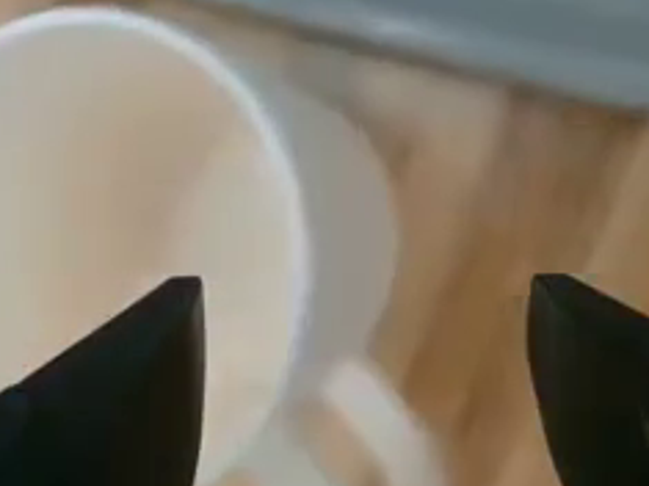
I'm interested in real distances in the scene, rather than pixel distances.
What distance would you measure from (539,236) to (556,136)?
0.02 meters

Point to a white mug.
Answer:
(109, 277)

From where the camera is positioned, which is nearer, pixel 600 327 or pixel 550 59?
pixel 600 327

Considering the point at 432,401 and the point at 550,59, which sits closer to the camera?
the point at 550,59

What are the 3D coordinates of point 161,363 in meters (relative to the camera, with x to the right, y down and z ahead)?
(-0.015, 0.011, 0.083)

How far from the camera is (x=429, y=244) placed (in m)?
0.22

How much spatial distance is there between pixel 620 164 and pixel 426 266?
0.05m

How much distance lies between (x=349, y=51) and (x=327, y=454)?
4.00 inches

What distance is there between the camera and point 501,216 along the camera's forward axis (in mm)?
217

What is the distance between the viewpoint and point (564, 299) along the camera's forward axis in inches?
3.86

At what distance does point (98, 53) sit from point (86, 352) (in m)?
0.09

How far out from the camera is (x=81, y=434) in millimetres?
67

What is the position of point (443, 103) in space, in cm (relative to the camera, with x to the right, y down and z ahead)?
(2.9, -3.4, 21.8)

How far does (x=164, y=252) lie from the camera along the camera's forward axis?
0.23 meters

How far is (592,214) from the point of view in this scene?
8.31 inches

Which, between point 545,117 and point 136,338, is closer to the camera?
point 136,338

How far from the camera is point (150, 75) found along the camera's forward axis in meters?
0.17

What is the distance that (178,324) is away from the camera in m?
0.09
